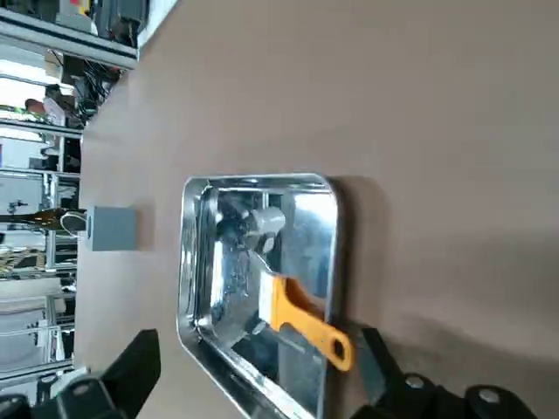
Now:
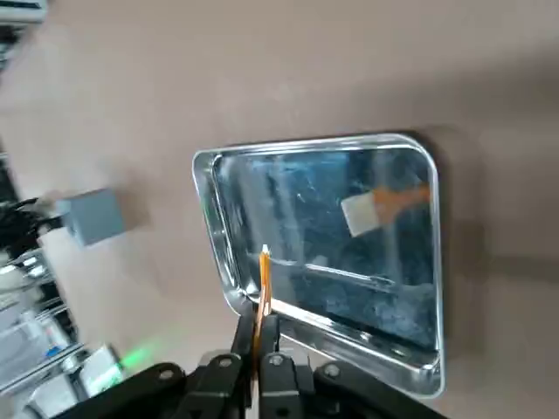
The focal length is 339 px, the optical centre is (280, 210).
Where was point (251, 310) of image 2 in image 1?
[196, 344]
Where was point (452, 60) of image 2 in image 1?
[375, 122]
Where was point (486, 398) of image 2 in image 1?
out of view
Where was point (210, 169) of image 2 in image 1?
[199, 197]
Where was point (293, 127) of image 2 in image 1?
[262, 169]
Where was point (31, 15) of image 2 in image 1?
[128, 62]
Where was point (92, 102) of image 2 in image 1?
[144, 133]
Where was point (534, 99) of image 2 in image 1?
[427, 163]
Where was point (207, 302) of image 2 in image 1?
[170, 332]
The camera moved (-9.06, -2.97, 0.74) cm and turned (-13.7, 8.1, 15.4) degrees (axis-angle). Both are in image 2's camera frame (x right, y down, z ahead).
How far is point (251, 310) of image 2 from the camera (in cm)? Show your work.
Same point in image 1: (196, 344)
Lens distortion: small
Without the rotation = (196, 344) rotated by (13.7, -8.1, -15.4) degrees = (179, 284)
Shift in x = 179 − 251 = -72 px
Pixels from centre = 179 − 280 = -101 px
Depth = (focal length × move right − pixels from centre × move ahead) ÷ shift = (339 × (-9.06) − (-101) × 0.74) ÷ (-72) = (-3071.34 − (-74.74)) ÷ (-72) = -2996.6 ÷ (-72) = 41.6 cm
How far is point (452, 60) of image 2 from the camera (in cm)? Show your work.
Same point in image 1: (375, 122)
Lens distortion: small
Without the rotation = (375, 122) rotated by (13.7, -8.1, -15.4) degrees = (292, 14)
Shift in x = 292 − 452 = -160 px
Pixels from centre = 292 − 280 = 12 px
Depth = (focal length × move right − pixels from centre × move ahead) ÷ shift = (339 × (-9.06) − 12 × 0.74) ÷ (-160) = (-3071.34 − 8.88) ÷ (-160) = -3080.22 ÷ (-160) = 19.3 cm
